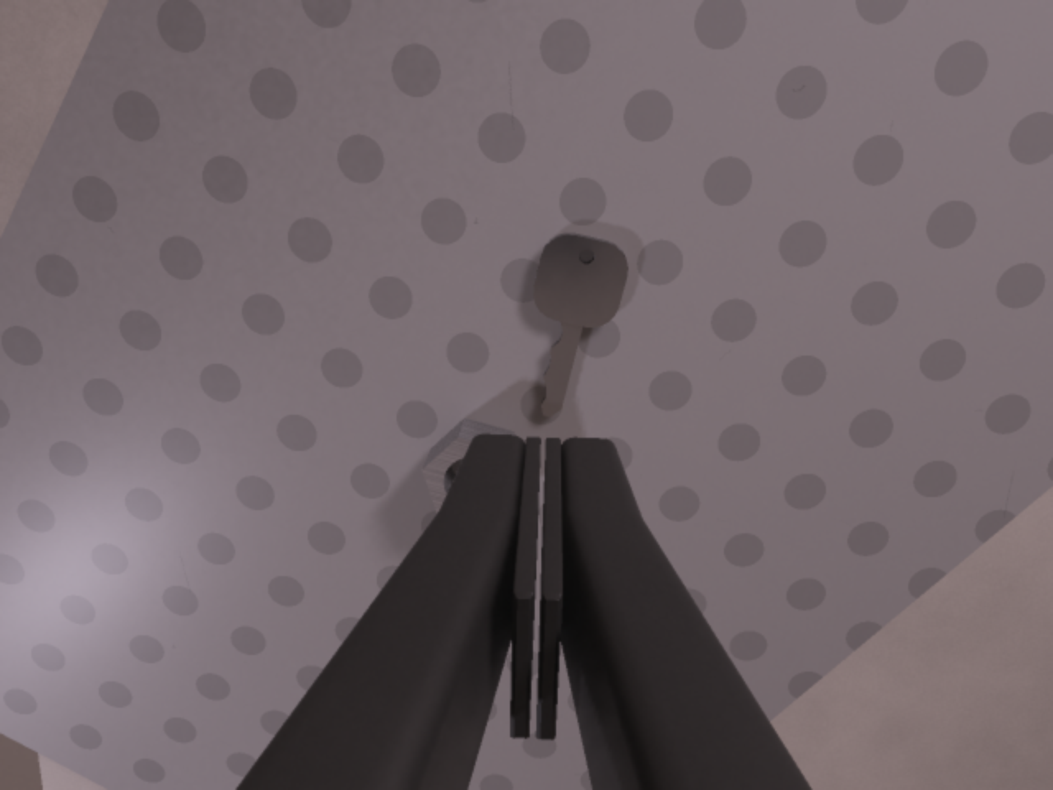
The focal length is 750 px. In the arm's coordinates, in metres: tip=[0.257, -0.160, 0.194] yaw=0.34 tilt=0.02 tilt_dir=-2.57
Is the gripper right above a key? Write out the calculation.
Key: pixel (576, 300)
Spot straight below the gripper: (554, 319)
Gap right in the picture ≈ 0.005 m
Gap up in the picture ≈ 0.007 m
Picture right, in the arm's axes = (cos(yaw), sin(yaw)) = (cos(0.34), sin(0.34)) = (0.943, 0.333)
Picture up, in the arm's axes = (-sin(yaw), cos(yaw)) = (-0.333, 0.943)
Move = gap right × picture right + gap up × picture up = 0.005 × (0.943, 0.333) + 0.007 × (-0.333, 0.943) = (0.002, 0.008) m
Target = tip + move = (0.257, -0.160) + (0.002, 0.008) = (0.259, -0.152) m
Distance to move = √(0.002² + 0.008²) = 0.008 m
Lined up (within 0.02 m)? 0.008 < 0.02, so yes
